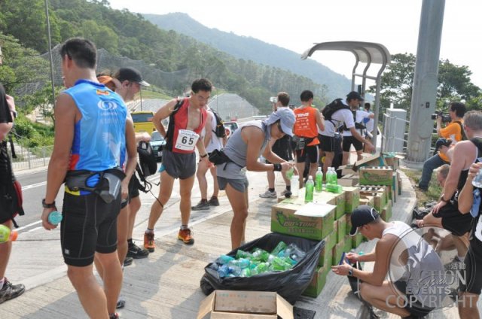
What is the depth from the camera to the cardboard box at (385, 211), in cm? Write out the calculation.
Edge pixels: (388, 200), (388, 220)
True size parallel to the image plane ~ 30.8 cm
Size in the image = 220 - 200 = 20 px
Focal length ~ 360 px
Depth = focal length * true size / size in the image = 360 * 30.8 / 20 = 554.4 cm
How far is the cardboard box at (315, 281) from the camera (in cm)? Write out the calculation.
Edge pixels: (325, 266), (309, 297)
True size parallel to the image plane ~ 32.5 cm
Size in the image = sqrt((325 - 309)**2 + (297 - 266)**2) = 35 px
Depth = focal length * true size / size in the image = 360 * 32.5 / 35 = 334.3 cm
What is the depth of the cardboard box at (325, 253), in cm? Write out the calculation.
Edge pixels: (325, 240), (322, 266)
True size parallel to the image plane ~ 25.3 cm
Size in the image = sqrt((325 - 322)**2 + (266 - 240)**2) = 26 px
Depth = focal length * true size / size in the image = 360 * 25.3 / 26 = 350.3 cm
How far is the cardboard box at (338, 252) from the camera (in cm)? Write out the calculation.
Edge pixels: (339, 241), (337, 264)
True size parallel to the image plane ~ 25.5 cm
Size in the image = sqrt((339 - 337)**2 + (264 - 241)**2) = 23 px
Depth = focal length * true size / size in the image = 360 * 25.5 / 23 = 399.1 cm
